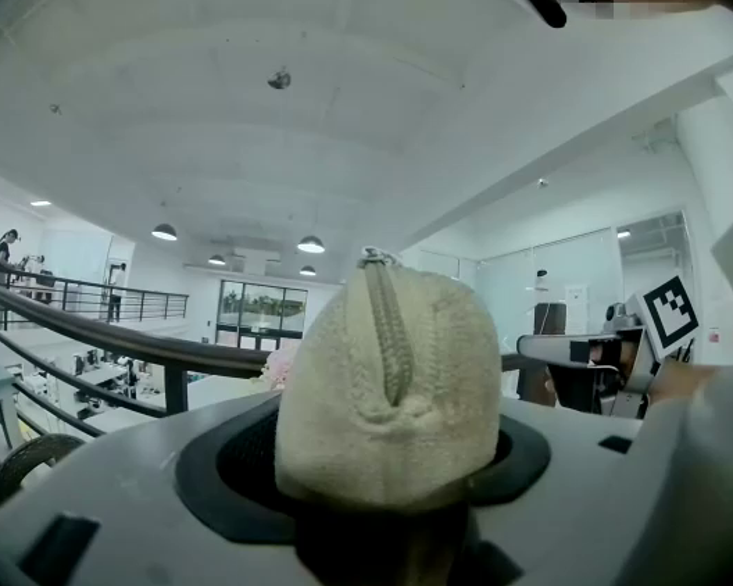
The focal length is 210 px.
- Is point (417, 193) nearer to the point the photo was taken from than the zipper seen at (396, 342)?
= Nope.
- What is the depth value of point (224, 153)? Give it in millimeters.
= 2488
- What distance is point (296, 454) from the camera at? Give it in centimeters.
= 6.4
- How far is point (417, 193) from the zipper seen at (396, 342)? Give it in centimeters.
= 272.6
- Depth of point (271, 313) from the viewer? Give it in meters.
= 5.896
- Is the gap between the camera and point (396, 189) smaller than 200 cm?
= Nope.
